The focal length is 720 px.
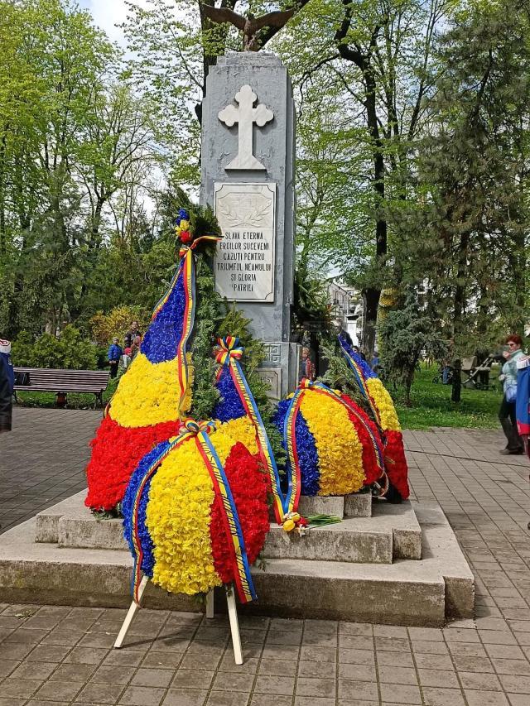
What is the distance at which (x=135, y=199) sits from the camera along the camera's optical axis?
40.4 m

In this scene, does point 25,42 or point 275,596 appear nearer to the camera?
point 275,596

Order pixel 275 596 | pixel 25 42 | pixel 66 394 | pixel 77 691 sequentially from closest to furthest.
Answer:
pixel 77 691, pixel 275 596, pixel 66 394, pixel 25 42

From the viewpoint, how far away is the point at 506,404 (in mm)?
11883

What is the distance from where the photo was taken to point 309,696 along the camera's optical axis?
358 centimetres

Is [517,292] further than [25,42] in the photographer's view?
No

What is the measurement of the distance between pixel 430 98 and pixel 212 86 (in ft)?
47.1

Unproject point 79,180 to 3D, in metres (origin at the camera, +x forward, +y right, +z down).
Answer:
(33.94, -8.73, -8.16)

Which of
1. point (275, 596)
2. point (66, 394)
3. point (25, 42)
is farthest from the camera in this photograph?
point (25, 42)

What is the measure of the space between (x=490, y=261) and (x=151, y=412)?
14594 mm

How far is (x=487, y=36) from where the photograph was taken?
59.4 ft

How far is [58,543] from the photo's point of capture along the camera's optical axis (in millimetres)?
5086

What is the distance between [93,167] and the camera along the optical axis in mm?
31156

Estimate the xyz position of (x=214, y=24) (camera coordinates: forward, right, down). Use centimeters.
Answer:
(1941, -137, -887)

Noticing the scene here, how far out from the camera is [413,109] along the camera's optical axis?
24.9 metres

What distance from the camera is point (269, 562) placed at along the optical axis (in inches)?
190

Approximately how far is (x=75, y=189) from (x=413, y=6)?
1430 cm

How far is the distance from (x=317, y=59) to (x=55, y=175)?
32.7 feet

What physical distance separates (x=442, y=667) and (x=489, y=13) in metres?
18.7

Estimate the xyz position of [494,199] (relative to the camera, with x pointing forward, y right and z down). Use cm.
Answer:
(1794, 573, -384)

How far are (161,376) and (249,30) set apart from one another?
335cm

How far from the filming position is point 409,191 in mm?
22094
